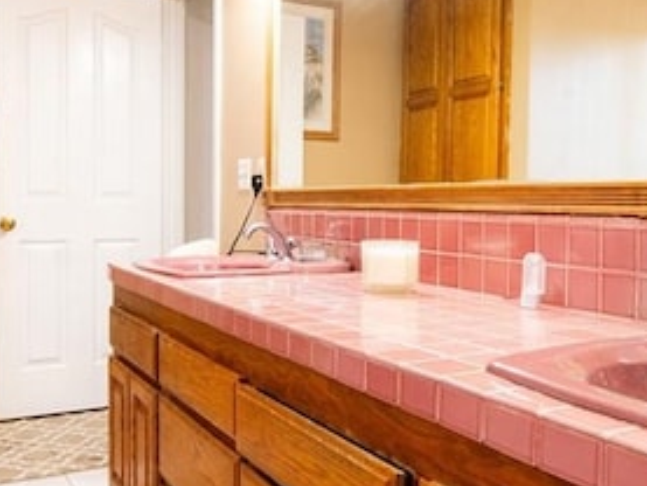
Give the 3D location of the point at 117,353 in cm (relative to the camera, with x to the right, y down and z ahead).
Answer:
(-57, 31, 200)

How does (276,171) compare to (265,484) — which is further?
(276,171)

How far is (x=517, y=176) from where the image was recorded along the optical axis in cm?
145

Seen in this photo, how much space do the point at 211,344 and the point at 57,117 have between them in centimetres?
215

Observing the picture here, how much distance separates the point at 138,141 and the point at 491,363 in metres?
2.84

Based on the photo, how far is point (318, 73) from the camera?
2132 mm

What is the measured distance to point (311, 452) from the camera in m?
1.01

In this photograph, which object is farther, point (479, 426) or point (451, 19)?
point (451, 19)

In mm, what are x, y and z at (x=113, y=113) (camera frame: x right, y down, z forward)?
(-968, -596, 3296)

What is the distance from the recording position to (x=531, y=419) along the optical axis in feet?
2.15

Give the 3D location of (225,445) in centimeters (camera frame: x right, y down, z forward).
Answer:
(-18, 37, 132)

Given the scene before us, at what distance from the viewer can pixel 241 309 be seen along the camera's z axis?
48.5 inches

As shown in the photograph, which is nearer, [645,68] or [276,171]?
[645,68]

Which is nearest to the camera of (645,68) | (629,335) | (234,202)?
(629,335)

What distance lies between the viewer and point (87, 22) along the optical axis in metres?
3.22

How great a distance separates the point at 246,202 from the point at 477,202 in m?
1.22

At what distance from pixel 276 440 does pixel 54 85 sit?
254 cm

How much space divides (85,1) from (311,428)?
278 cm

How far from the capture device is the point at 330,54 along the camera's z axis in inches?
81.9

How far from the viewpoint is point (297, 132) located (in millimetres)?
2276

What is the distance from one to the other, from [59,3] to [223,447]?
2.52 m

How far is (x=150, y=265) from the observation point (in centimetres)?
198

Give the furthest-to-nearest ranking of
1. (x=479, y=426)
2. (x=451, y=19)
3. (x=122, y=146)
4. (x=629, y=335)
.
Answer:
(x=122, y=146)
(x=451, y=19)
(x=629, y=335)
(x=479, y=426)
